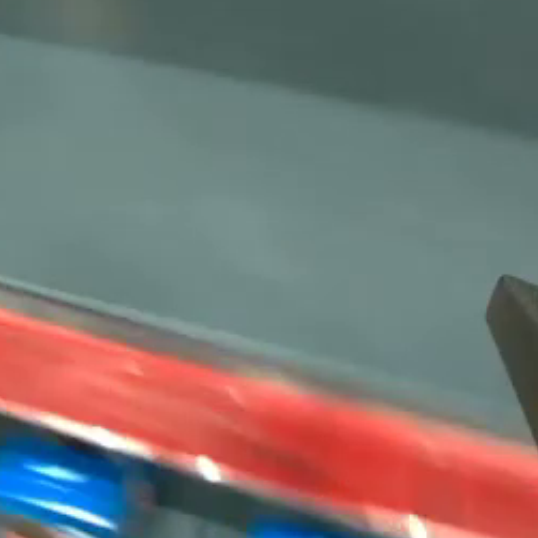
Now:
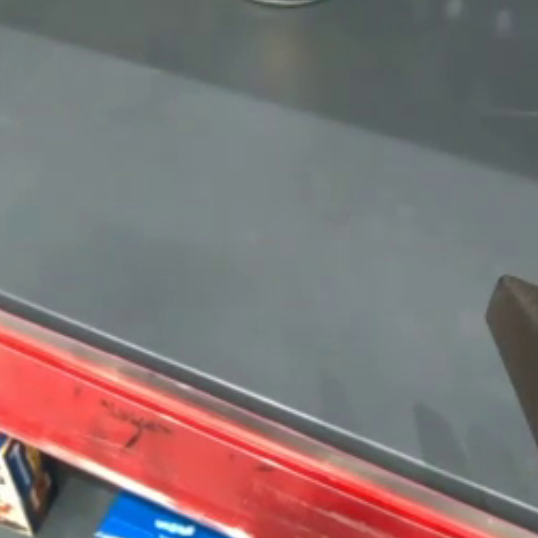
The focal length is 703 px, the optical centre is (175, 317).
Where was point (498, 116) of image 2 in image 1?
[270, 41]
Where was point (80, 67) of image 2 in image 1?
out of view
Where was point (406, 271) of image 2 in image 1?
[184, 170]
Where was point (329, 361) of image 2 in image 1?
[115, 247]
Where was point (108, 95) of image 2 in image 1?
out of view
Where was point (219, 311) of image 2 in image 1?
[21, 219]
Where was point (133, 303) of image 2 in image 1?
out of view
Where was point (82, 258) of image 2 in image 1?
out of view
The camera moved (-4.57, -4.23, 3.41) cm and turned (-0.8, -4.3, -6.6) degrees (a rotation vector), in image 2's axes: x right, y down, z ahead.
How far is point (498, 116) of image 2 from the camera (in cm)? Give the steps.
In image 1: (270, 41)
Lens distortion: small
Corrected for the turn = (270, 41) rotated by (0.8, 4.3, 6.6) degrees = (357, 42)
Disparity in x = 357 − 498 = -141 px
Pixels from centre = 357 − 175 = 182 px
Depth = (focal length × move right − pixels from centre × move ahead) ÷ disparity = (703 × (-4.57) − 182 × 3.41) ÷ (-141) = (-3212.71 − 620.62) ÷ (-141) = -3833.33 ÷ (-141) = 27.2 cm
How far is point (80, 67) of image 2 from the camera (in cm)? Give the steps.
In image 1: out of view, so can't triangulate
Depth ≈ 28.9 cm
